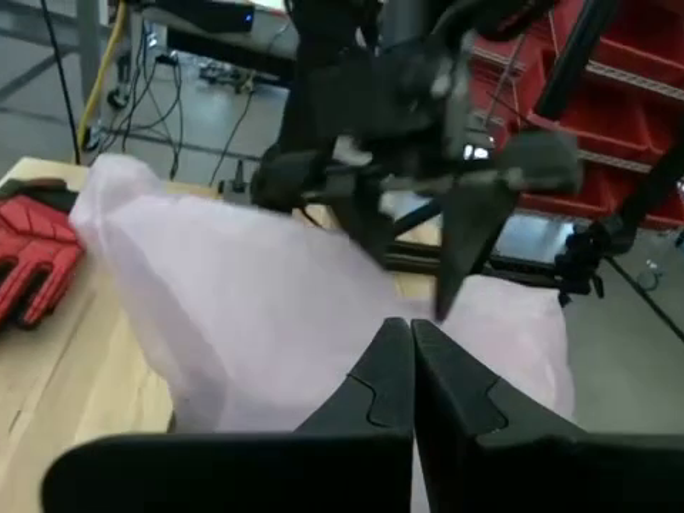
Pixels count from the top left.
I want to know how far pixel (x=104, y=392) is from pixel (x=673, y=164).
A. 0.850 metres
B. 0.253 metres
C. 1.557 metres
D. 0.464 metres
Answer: A
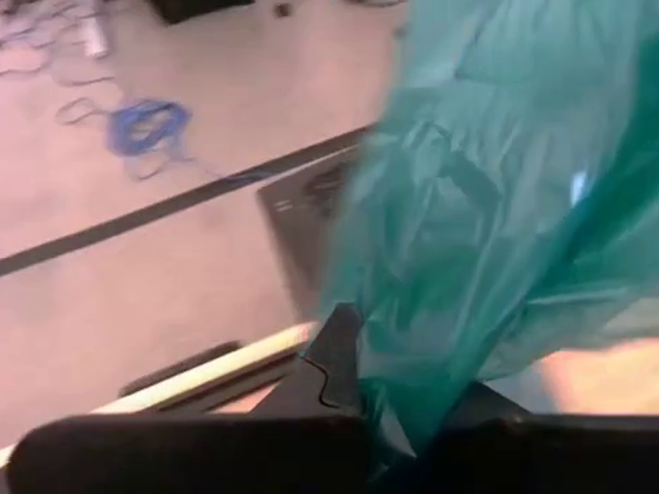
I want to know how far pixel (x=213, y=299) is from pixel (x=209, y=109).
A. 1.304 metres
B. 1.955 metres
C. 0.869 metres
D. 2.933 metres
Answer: C
